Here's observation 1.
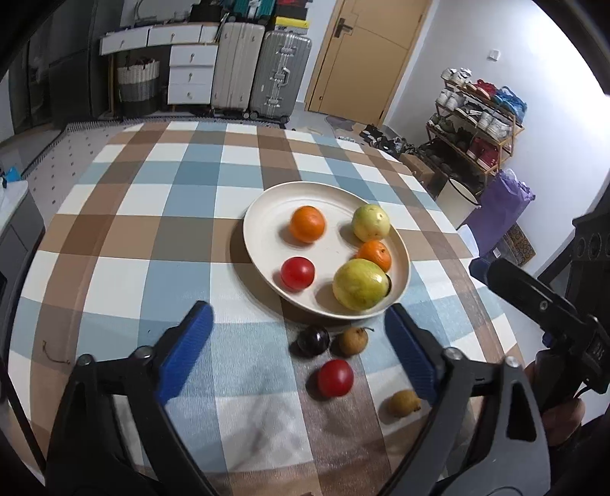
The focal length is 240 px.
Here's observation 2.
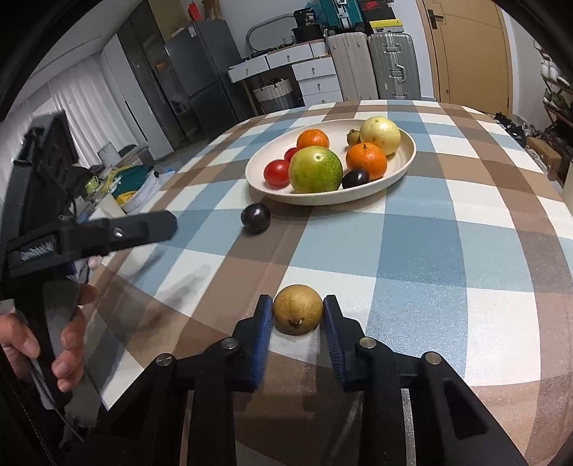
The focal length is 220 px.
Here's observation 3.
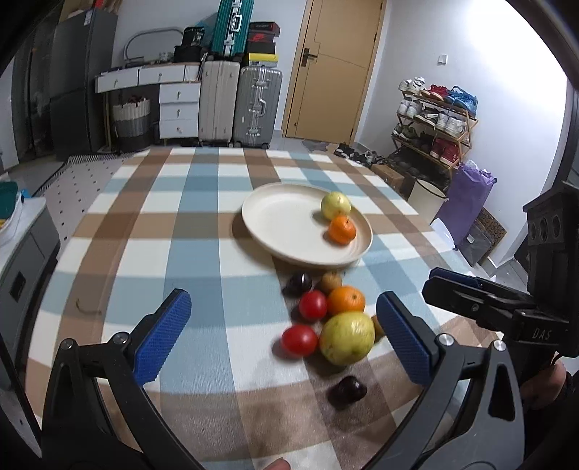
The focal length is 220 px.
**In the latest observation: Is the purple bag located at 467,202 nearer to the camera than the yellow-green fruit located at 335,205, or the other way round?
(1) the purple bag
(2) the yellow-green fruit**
(2) the yellow-green fruit

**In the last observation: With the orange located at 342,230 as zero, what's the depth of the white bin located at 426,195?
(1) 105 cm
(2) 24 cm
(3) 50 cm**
(1) 105 cm

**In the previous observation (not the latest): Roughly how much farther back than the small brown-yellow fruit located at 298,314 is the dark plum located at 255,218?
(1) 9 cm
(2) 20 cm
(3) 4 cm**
(1) 9 cm

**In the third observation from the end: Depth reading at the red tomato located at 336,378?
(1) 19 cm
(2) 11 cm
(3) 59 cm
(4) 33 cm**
(1) 19 cm

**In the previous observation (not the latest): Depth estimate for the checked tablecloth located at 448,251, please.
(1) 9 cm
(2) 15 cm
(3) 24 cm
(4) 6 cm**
(2) 15 cm

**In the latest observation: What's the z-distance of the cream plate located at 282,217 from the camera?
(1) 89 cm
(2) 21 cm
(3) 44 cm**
(3) 44 cm

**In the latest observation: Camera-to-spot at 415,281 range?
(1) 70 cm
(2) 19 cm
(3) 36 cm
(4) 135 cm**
(3) 36 cm

